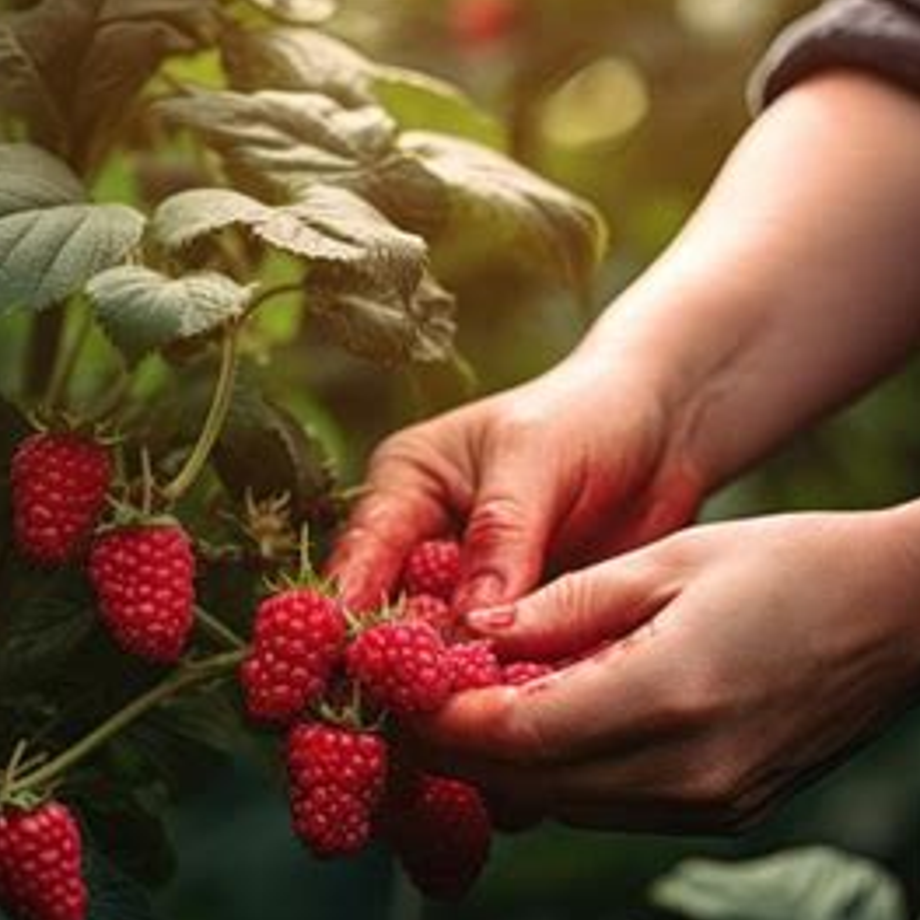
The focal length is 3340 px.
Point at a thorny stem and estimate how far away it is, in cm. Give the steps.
Pixel: (131, 715)
Edges: (19, 785), (239, 652)
Size in the image = √((239 − 19)² + (785 − 652)²) = 257 px
Real size ≈ 5.9 cm
Distance = focal length × real size / size in the image = 3340 × 5.9 / 257 = 76.7 cm
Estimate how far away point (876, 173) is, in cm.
92.5
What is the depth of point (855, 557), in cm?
76.1
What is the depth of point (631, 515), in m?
0.905
